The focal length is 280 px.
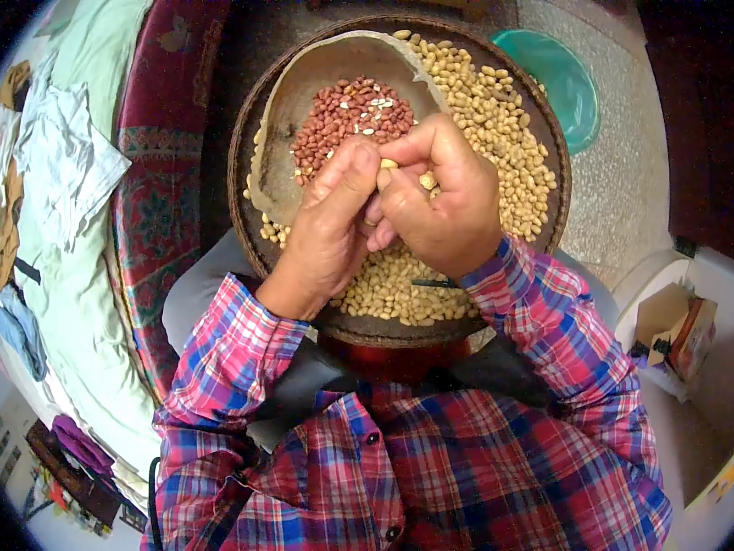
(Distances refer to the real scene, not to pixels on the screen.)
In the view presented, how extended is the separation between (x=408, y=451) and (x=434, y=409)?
2.91 inches

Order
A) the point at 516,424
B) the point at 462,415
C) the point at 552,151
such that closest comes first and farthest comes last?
the point at 516,424, the point at 462,415, the point at 552,151

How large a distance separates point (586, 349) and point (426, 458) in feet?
0.559

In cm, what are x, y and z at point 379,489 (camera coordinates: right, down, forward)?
(0.8, 15.8, 16.5)

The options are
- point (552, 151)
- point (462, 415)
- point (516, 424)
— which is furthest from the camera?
point (552, 151)

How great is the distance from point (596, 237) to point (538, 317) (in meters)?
0.765

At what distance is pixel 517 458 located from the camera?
0.174 meters

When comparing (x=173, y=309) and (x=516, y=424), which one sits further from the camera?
(x=173, y=309)

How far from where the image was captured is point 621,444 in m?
0.128

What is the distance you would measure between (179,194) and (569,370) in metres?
0.510

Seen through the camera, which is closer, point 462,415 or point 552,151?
point 462,415

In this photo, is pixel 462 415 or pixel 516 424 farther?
pixel 462 415

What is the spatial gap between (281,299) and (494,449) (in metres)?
0.220

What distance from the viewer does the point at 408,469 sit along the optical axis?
19.5 centimetres

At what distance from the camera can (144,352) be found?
0.911 ft

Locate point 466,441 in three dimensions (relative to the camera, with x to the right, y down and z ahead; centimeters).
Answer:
(8.8, 14.9, 21.0)

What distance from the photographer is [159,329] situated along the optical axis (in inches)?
11.74

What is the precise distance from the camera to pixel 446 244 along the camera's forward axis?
0.164m

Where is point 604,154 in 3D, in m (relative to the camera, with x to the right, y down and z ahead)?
(0.710, -0.372, 0.562)

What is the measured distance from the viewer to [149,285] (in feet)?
0.919

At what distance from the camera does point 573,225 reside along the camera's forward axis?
25.73 inches

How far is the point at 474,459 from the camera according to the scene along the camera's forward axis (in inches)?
7.09

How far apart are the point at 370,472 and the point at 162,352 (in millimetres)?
312
